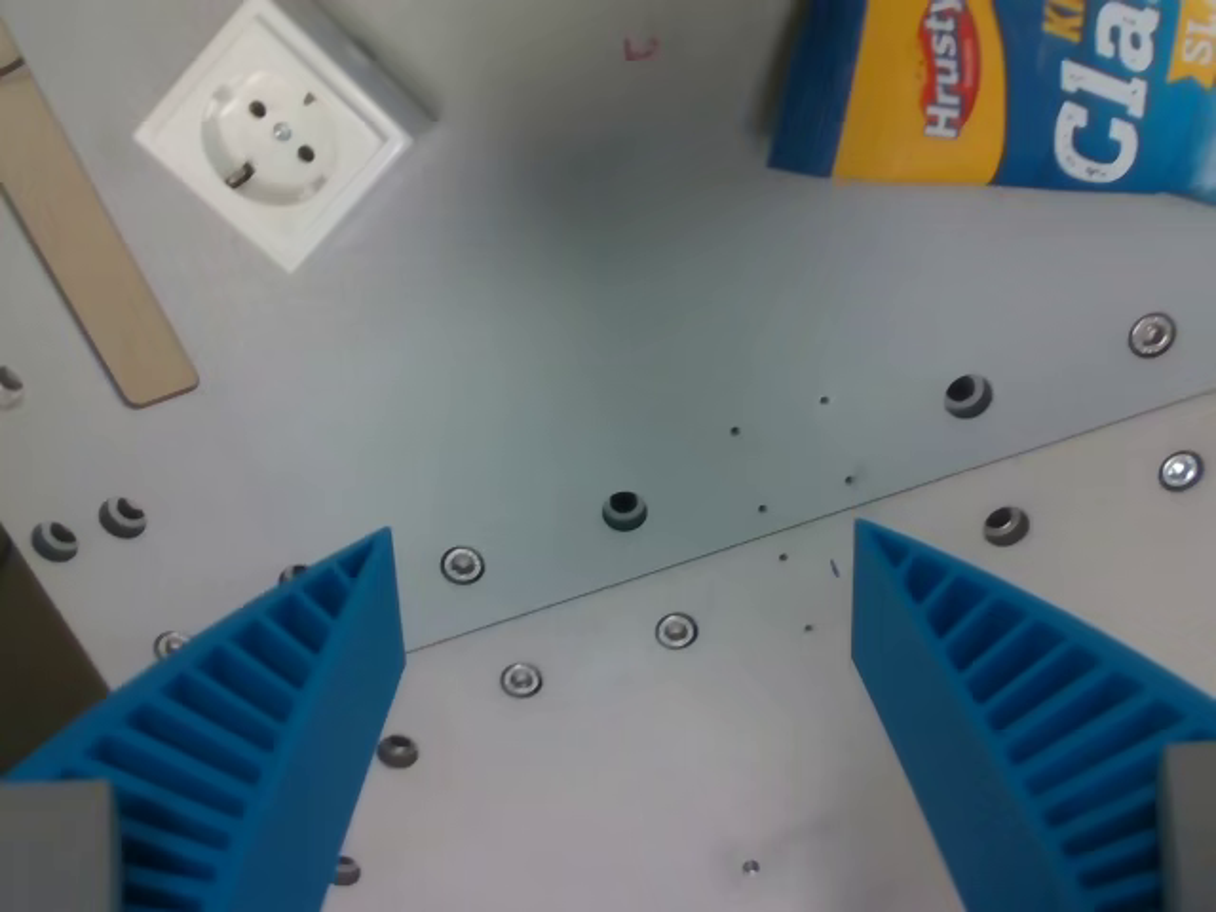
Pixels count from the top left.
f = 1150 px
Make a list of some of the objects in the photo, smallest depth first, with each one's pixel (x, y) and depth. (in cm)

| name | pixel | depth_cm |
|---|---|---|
| white power socket | [280, 124] | 36.1 |
| blue yellow snack bag | [1114, 95] | 37.1 |
| wooden strip | [63, 217] | 40.5 |

